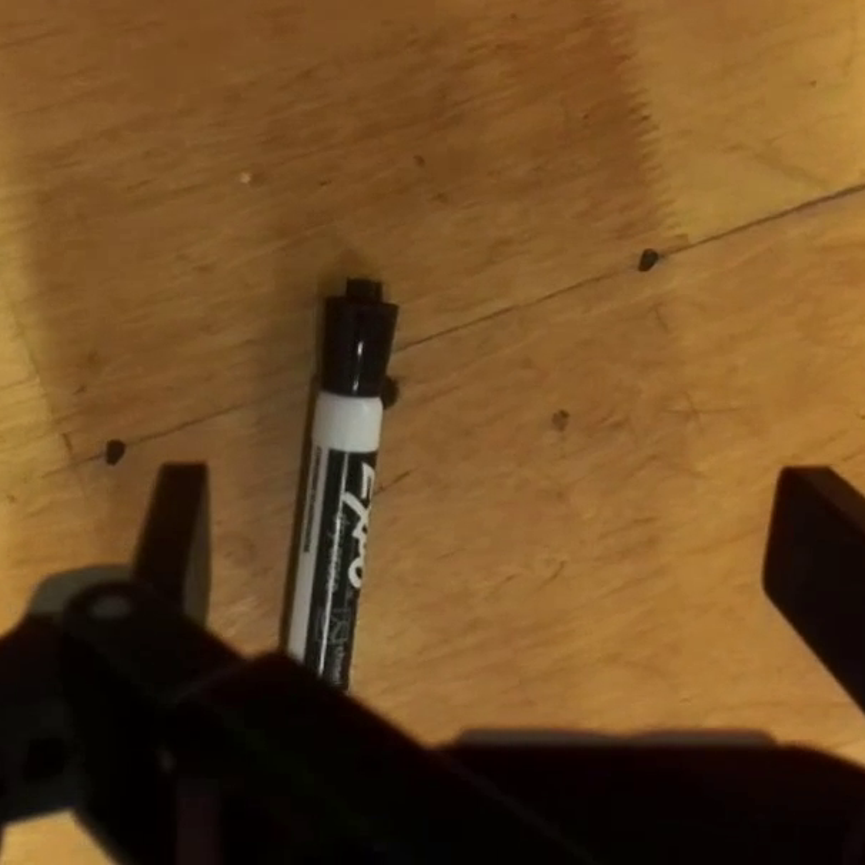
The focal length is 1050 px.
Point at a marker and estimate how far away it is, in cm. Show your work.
Location: (344, 493)
Endpoints: (303, 477), (374, 486)
Size in pixels = √((374 − 303)² + (486 − 477)²) = 72 px
Physical size ≈ 1.8 cm
Depth = focal length × physical size / size in pixels = 1050 × 1.8 / 72 = 26.2 cm
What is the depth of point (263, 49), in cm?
25.6
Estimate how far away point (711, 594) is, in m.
0.290
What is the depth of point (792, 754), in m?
0.095
